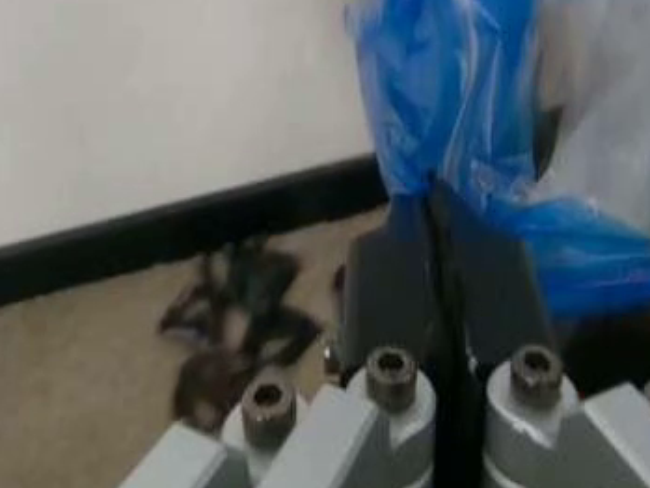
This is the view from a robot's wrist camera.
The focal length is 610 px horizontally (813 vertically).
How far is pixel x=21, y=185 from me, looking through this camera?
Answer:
52.1 centimetres or so.
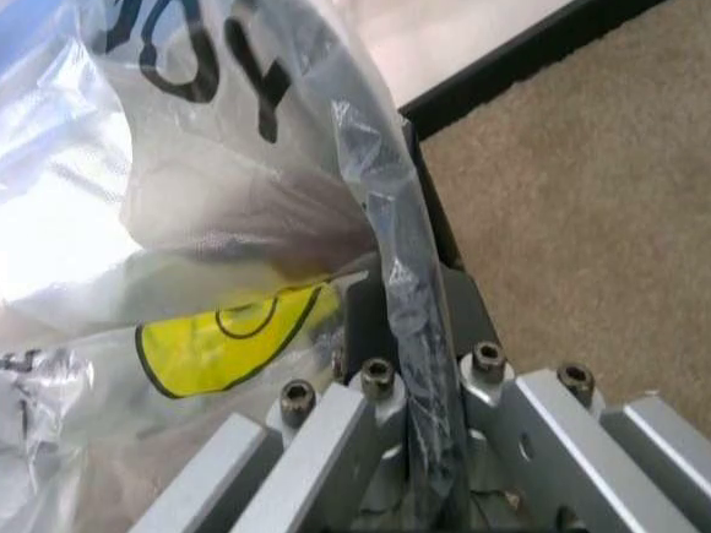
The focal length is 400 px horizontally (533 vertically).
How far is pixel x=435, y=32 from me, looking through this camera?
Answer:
40.4 centimetres or so.
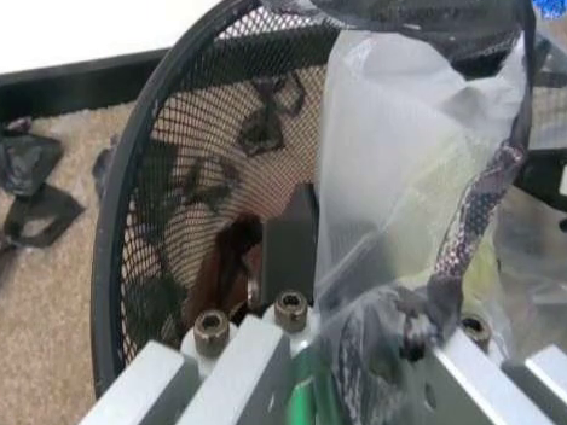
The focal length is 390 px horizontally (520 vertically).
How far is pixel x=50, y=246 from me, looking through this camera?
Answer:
36.9 centimetres or so.
